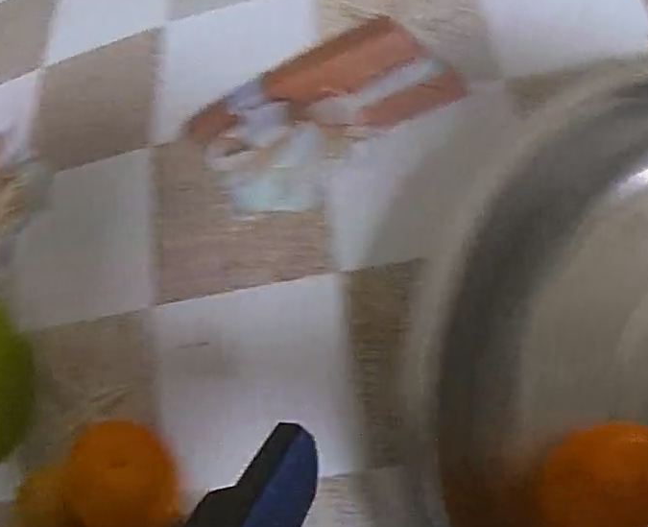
1. please estimate depth for point (x=132, y=135)
22.5 cm.
2. What's the camera's distance to point (x=625, y=36)?
19.6 cm.
3. Please tell me the depth of point (x=232, y=447) as seen from the camera.
18.0 cm.
4. Distance of point (x=520, y=256) from the lens?
16.5 cm.
